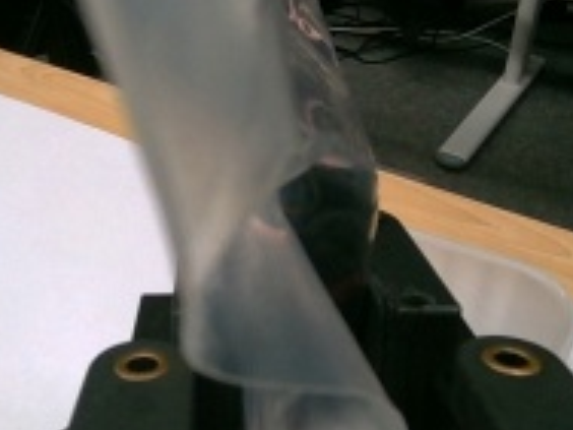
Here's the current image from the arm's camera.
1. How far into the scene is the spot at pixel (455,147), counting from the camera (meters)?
1.54 m
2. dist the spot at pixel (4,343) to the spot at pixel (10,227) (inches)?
4 in
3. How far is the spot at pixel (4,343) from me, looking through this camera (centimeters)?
35 cm
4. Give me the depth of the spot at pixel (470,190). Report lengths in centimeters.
147 cm
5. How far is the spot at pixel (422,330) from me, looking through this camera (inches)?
3 in
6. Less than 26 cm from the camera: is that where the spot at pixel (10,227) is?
no
